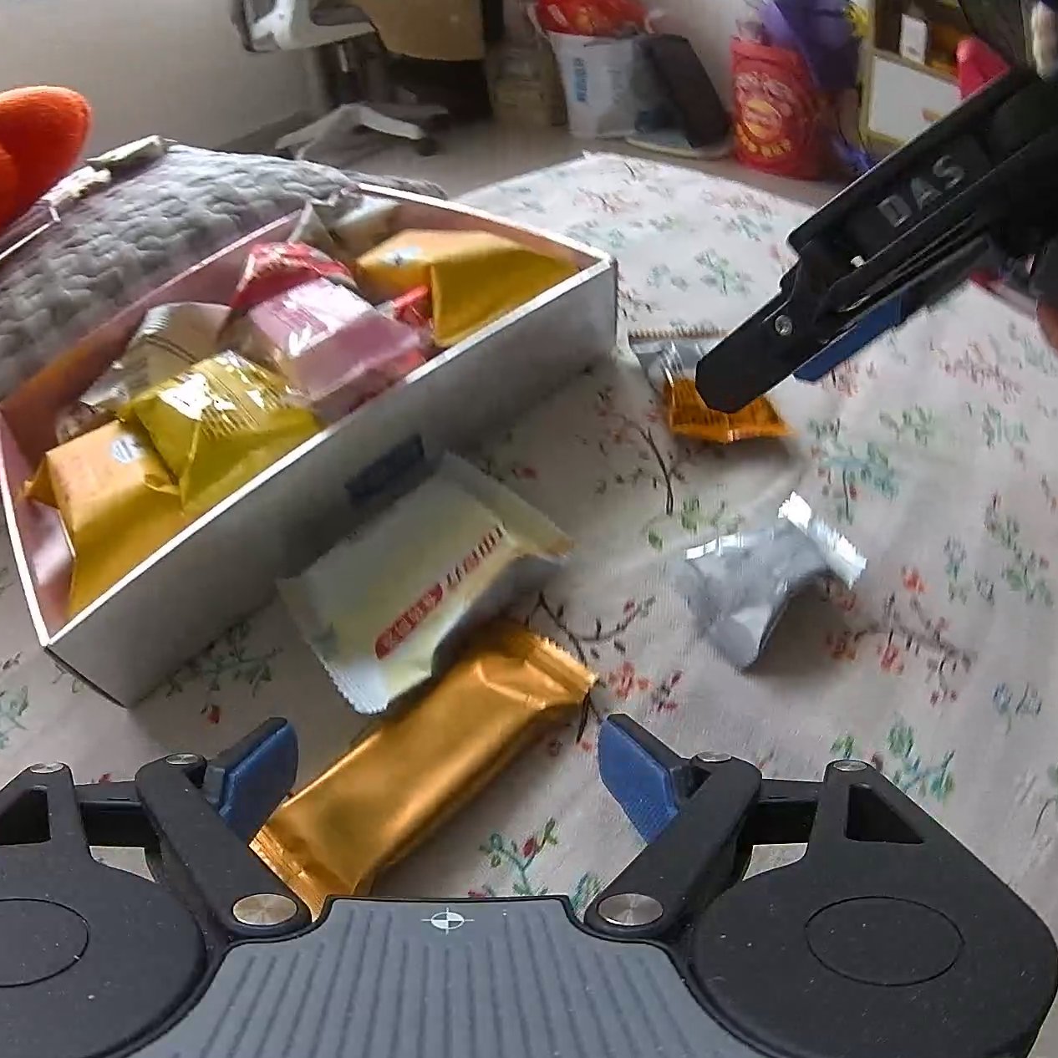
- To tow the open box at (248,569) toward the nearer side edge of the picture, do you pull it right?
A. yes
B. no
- B
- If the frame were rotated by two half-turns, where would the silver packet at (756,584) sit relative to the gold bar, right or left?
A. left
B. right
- B
